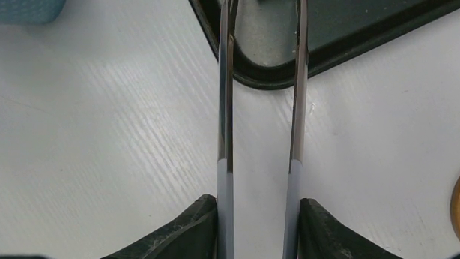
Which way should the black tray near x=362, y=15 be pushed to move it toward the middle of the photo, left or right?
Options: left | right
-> left
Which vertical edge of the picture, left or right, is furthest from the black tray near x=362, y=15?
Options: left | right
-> left
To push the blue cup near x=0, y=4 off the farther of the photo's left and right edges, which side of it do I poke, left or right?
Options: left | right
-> left
